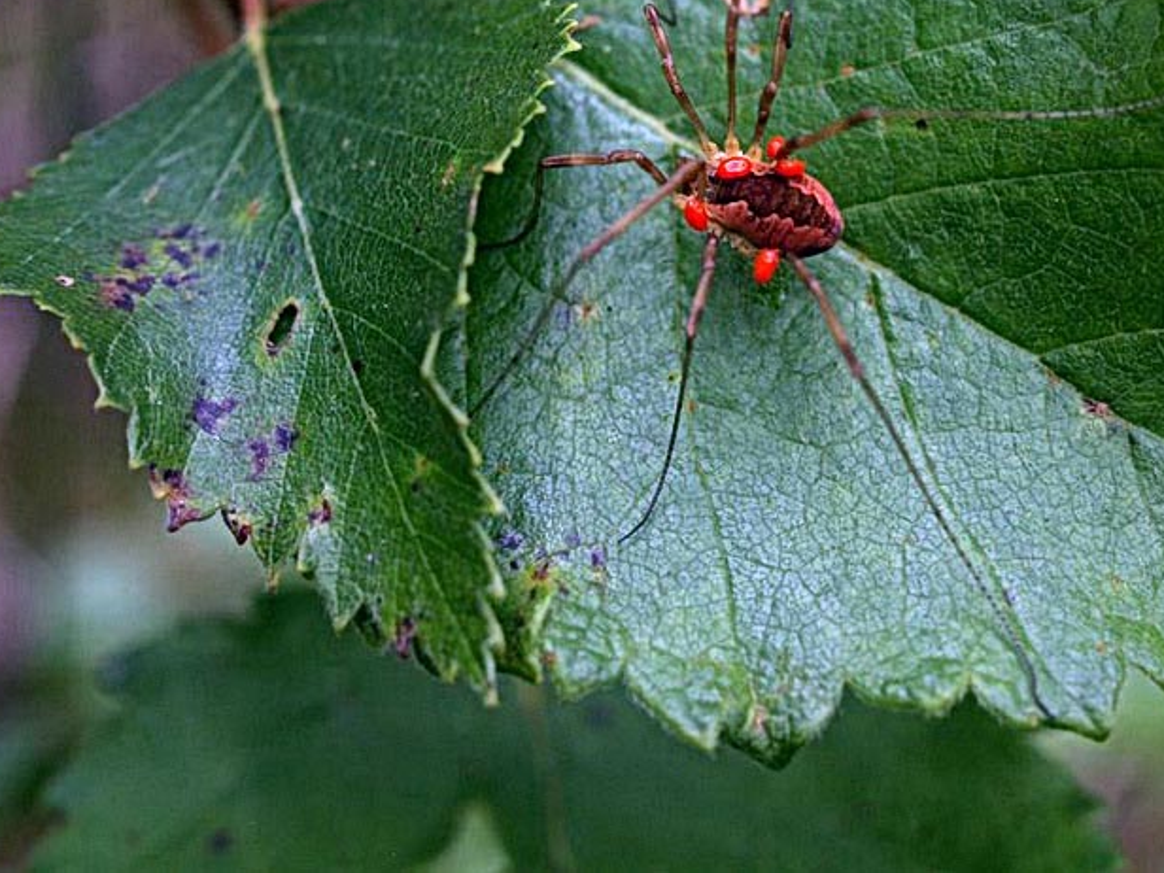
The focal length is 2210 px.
Question: What distance separates the green leaf seen at (951, 305) from the camera? Round it.
Answer: Estimated at 8 centimeters.

